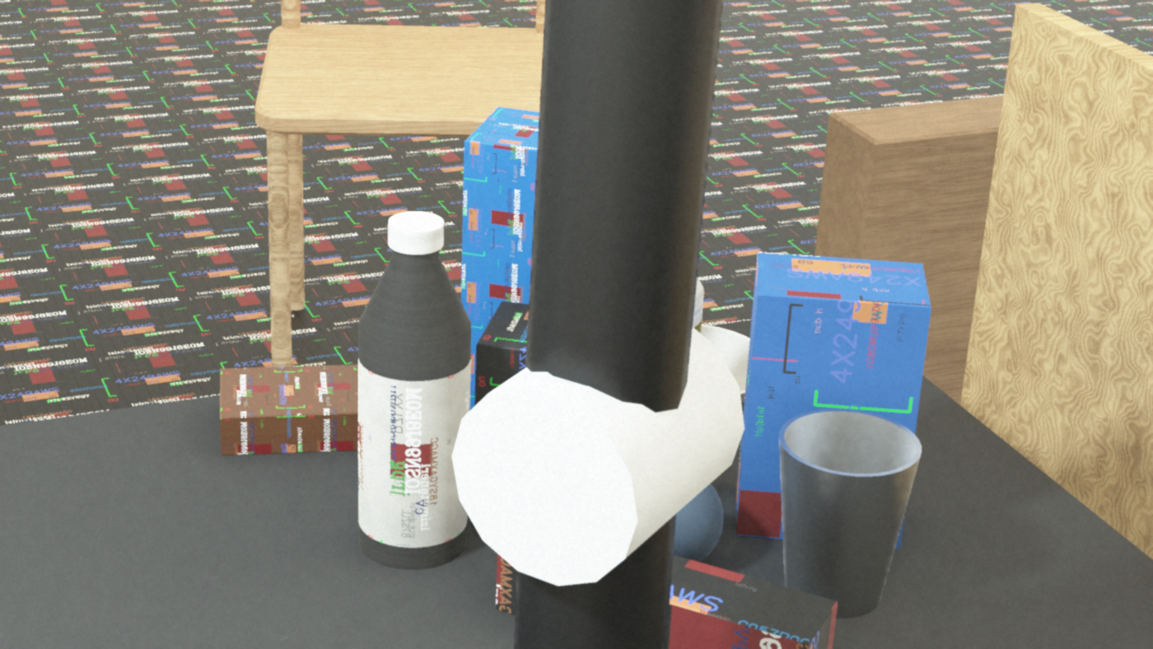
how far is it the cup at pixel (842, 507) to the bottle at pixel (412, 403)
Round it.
24 cm
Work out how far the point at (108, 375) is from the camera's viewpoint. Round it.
294 cm
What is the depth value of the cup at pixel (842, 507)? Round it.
108 cm
